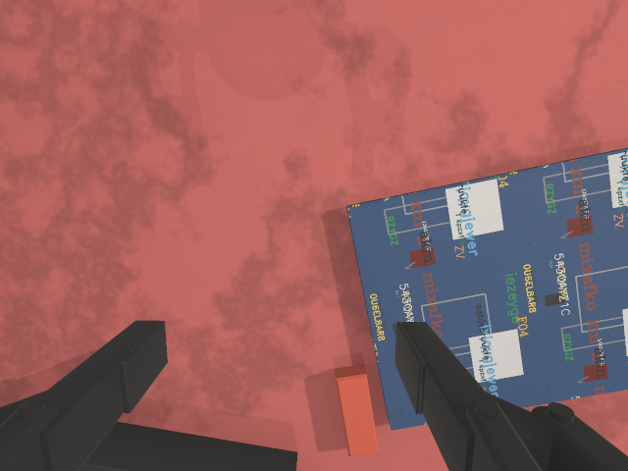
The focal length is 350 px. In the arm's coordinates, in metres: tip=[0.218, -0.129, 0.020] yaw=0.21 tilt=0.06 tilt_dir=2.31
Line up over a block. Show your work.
Block: pixel (356, 410)
Spot straight below the gripper: (298, 274)
Offset right in the picture ≈ 0.036 m
Offset up in the picture ≈ -0.079 m
Picture right, in the arm's axes = (cos(yaw), sin(yaw)) = (cos(0.21), sin(0.21)) = (0.978, 0.208)
Picture up, in the arm's axes = (-sin(yaw), cos(yaw)) = (-0.208, 0.978)
Move = offset right × picture right + offset up × picture up = 0.036 × (0.978, 0.208) + (-0.079) × (-0.208, 0.978) = (0.052, -0.070) m
Target = tip + move = (0.218, -0.129) + (0.052, -0.070) = (0.270, -0.199) m
Distance to move = √(0.052² + (-0.070)²) = 0.087 m
Lined up already (within 0.02 m)? 0.087 ≥ 0.02, so no
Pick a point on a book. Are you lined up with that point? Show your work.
Book: pixel (505, 279)
Spot straight below the gripper: (298, 274)
Offset right in the picture ≈ 0.120 m
Offset up in the picture ≈ 0.001 m
Picture right, in the arm's axes = (cos(yaw), sin(yaw)) = (cos(0.21), sin(0.21)) = (0.978, 0.208)
Picture up, in the arm's axes = (-sin(yaw), cos(yaw)) = (-0.208, 0.978)
Move = offset right × picture right + offset up × picture up = 0.120 × (0.978, 0.208) + 0.001 × (-0.208, 0.978) = (0.117, 0.026) m
Target = tip + move = (0.218, -0.129) + (0.117, 0.026) = (0.335, -0.103) m
Distance to move = √(0.117² + 0.026²) = 0.120 m
Lined up (within 0.02 m)? 0.120 ≥ 0.02, so no
